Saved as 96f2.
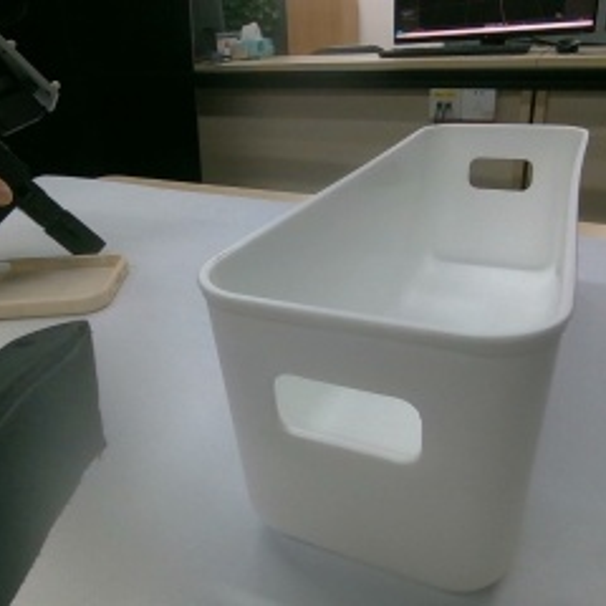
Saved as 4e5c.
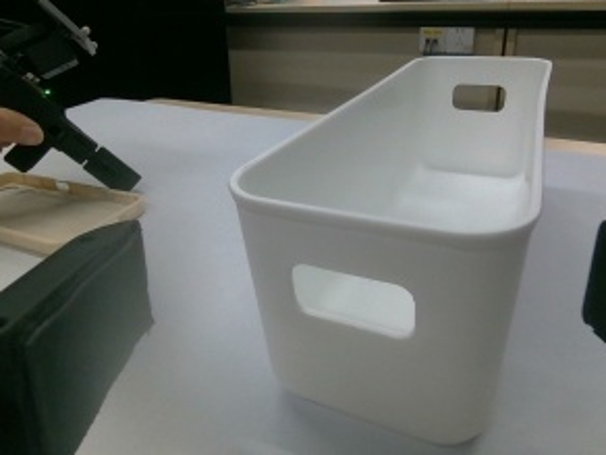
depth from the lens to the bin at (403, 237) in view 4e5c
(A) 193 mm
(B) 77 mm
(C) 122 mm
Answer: C
